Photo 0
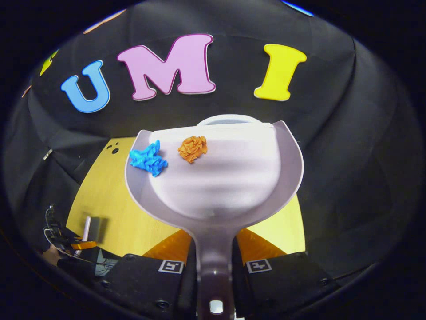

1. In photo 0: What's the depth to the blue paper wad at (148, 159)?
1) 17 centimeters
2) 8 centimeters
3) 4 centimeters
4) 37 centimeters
1
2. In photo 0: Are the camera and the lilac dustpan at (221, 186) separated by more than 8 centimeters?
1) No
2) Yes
2
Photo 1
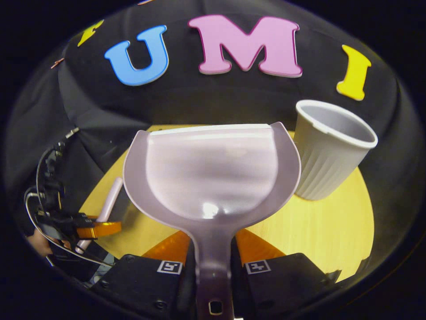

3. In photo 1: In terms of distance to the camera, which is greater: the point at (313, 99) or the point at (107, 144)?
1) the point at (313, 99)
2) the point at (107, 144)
2
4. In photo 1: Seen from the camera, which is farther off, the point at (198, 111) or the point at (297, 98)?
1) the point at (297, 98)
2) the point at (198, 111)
2
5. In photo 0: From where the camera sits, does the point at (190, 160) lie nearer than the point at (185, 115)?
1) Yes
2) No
1
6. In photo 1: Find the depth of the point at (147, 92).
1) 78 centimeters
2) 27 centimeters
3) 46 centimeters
3
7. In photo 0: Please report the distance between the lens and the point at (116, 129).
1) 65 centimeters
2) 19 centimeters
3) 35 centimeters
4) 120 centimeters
1
